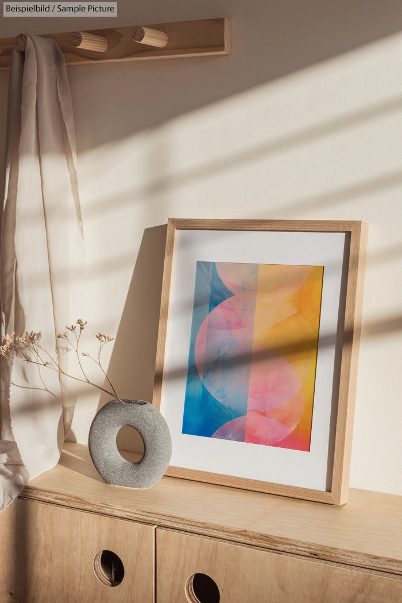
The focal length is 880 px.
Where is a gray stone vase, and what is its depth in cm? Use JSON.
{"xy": [148, 435], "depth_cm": 133.3}
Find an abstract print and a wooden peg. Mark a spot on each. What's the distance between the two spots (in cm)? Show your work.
Abstract print: pixel (252, 354), depth ≈ 136.9 cm
Wooden peg: pixel (89, 41), depth ≈ 141.9 cm
Gap across the image ≈ 56.2 cm
Depth gap = 141.9 − 136.9 = 5.0 cm
Straight-line distance = √(gap across the image² + depth gap²) = √(56.2² + 5.0²) = 56.4 cm
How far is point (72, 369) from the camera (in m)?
1.53
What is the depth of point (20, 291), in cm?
145.9
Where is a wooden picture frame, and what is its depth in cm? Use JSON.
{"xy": [288, 340], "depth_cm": 134.9}
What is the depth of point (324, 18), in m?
1.35
